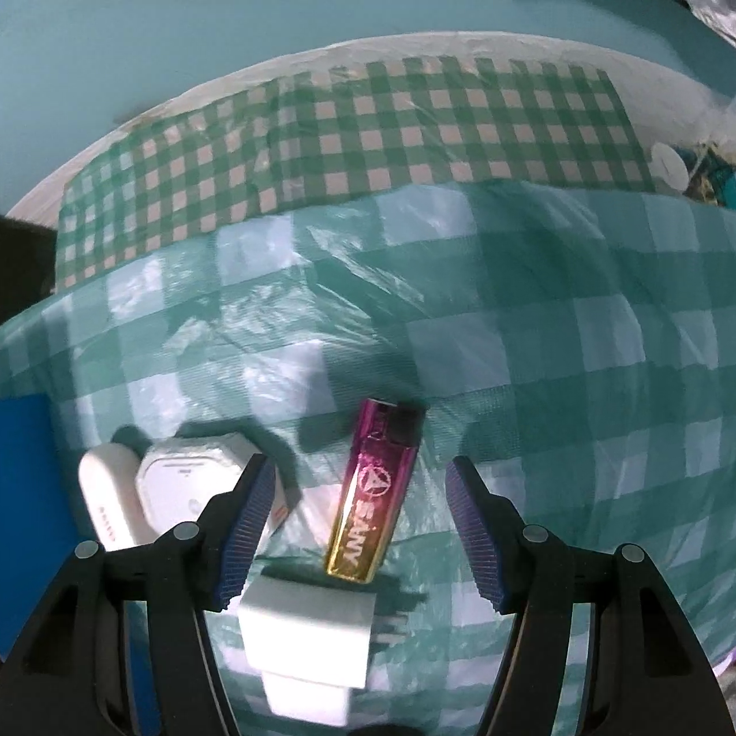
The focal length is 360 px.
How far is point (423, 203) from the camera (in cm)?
12.3
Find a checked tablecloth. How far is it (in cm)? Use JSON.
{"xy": [604, 376], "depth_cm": 11.9}
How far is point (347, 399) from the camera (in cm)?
13.5
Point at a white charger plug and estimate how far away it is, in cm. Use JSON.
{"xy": [310, 641], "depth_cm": 11.5}
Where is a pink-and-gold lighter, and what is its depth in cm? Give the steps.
Pixel: (376, 491)
Edge pixels: (342, 484), (404, 499)
Apparent size = sqrt((404 - 342)**2 + (499 - 484)**2) = 64 px
Actual size ~ 2.4 cm
Depth = focal length * actual size / apparent size = 360 * 2.4 / 64 = 13.5 cm
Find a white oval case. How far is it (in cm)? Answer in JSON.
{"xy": [107, 496], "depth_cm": 12.8}
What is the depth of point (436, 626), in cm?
13.8
